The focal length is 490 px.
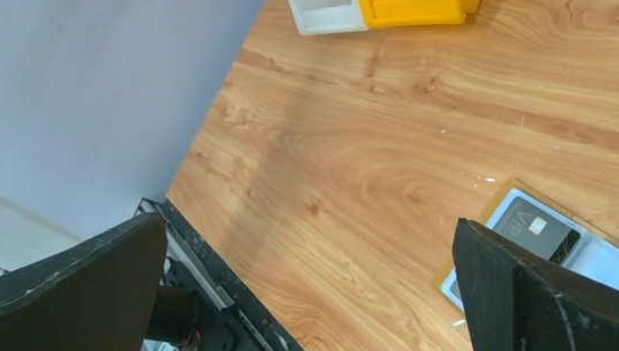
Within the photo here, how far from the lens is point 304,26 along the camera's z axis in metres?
0.593

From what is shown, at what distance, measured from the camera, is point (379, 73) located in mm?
520

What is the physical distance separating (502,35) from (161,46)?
0.546 meters

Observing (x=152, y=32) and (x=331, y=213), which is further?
(x=152, y=32)

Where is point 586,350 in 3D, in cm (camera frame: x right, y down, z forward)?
(4.1, 2.6, 7.1)

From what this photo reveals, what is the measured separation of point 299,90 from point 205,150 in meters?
0.206

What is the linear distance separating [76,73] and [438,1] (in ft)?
1.803

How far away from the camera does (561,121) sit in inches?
13.86

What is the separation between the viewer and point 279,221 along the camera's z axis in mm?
555

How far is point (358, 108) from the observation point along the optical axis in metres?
0.523

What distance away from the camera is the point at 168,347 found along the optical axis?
0.615 m

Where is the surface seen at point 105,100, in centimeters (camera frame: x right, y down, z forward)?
(-31.4, -11.6, 76.4)

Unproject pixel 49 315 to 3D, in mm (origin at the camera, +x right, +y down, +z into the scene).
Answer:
(-47, 25, 90)

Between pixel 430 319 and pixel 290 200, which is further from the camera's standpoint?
pixel 290 200

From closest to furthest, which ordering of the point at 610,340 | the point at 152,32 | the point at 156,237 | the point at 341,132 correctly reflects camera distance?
the point at 610,340
the point at 156,237
the point at 341,132
the point at 152,32

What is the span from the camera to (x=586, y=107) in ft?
1.118

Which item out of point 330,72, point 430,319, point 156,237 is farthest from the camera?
point 330,72

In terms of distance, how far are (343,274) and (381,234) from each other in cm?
5.3

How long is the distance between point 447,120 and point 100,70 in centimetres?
55.1

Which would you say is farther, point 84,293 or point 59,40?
point 59,40

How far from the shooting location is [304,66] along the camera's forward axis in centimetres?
63.2

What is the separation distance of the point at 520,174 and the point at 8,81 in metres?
0.679

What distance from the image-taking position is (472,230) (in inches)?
5.03
